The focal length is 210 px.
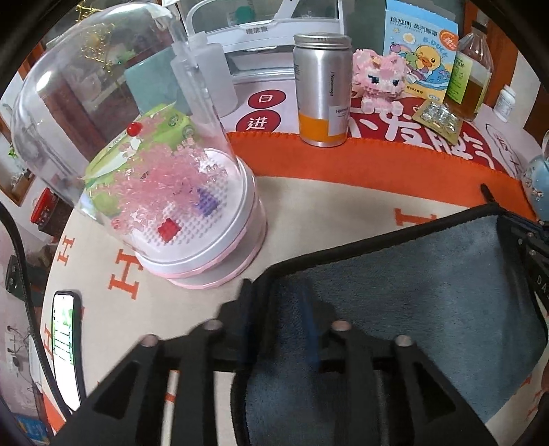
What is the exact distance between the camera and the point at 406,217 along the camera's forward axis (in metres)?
0.15

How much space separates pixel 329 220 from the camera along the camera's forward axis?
159mm

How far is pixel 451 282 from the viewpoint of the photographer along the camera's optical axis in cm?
11.1

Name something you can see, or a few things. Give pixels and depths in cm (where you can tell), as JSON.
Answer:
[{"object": "towel", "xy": [395, 292], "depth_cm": 12.0}, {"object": "metal can", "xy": [324, 89], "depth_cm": 14.6}, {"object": "phone", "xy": [65, 329]}]

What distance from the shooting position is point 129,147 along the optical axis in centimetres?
7.0

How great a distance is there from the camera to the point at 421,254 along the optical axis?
0.13 metres

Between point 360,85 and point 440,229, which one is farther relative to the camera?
point 360,85

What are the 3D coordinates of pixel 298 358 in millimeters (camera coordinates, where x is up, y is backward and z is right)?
(-76, -111, 15)

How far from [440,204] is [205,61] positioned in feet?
0.98

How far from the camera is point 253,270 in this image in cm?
15.1

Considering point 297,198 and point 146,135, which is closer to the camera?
point 146,135

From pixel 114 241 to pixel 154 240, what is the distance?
123 mm

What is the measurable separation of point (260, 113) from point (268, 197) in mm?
147

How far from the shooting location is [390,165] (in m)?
0.18

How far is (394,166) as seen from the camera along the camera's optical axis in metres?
0.18

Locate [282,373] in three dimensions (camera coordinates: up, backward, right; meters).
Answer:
(-0.085, -0.108, 0.005)

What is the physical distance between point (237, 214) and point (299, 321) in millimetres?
76

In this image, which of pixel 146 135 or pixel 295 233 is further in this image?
pixel 295 233
